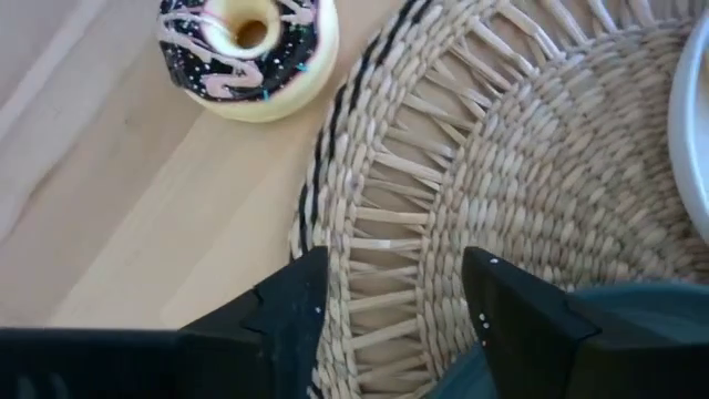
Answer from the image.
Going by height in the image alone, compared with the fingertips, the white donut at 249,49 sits higher.
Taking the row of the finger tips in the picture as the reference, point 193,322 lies below it.
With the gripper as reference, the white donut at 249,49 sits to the left.
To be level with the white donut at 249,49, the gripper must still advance 0.087 meters.
